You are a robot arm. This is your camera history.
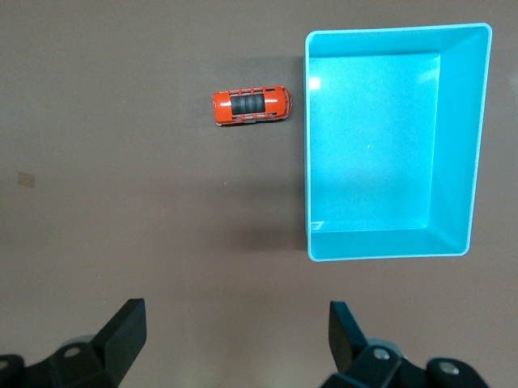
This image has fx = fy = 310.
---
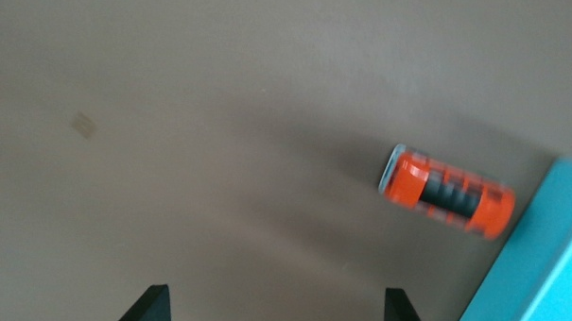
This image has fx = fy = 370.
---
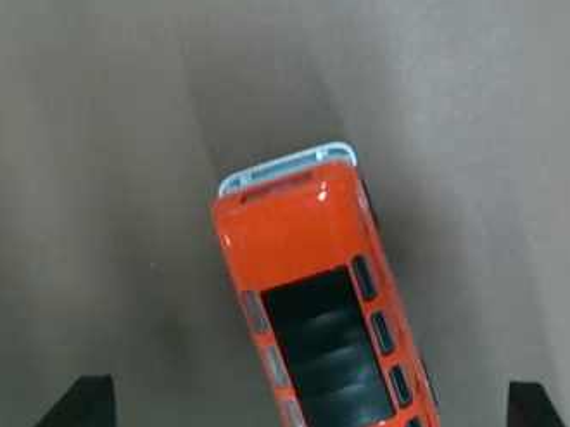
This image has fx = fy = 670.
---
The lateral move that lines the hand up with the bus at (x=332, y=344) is 0.2 cm to the right.
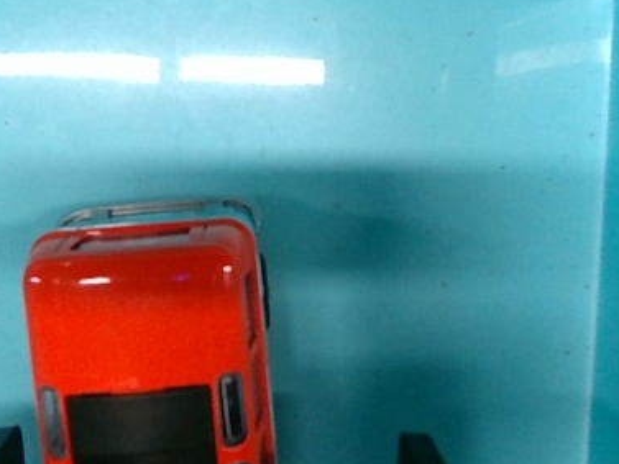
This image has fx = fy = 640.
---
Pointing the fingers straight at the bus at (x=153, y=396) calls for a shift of 0.9 cm to the left and 3.1 cm up.
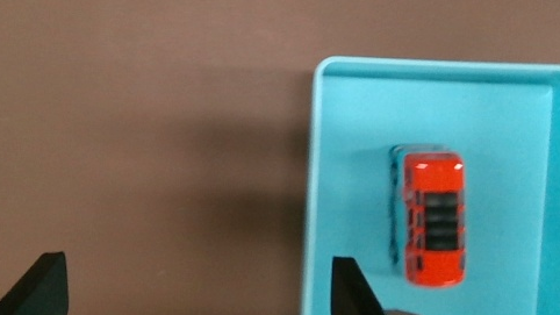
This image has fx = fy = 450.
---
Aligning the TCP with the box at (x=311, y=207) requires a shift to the right.
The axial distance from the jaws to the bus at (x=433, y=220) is 19.6 cm.
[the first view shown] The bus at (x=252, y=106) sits 35.9 cm from the gripper's fingertips.
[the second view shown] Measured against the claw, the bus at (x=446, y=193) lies right.
